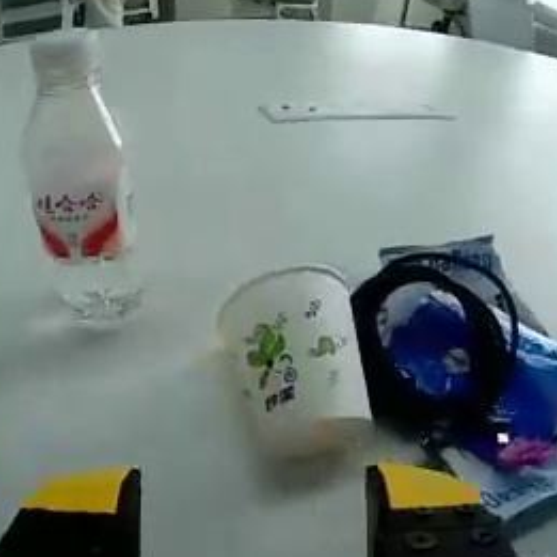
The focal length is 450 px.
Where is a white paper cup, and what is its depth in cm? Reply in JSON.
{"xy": [287, 325], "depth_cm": 21.0}
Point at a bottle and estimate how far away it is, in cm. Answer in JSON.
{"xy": [73, 139], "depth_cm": 18.8}
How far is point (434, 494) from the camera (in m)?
0.08
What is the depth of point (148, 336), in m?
0.27
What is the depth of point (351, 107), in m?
0.56
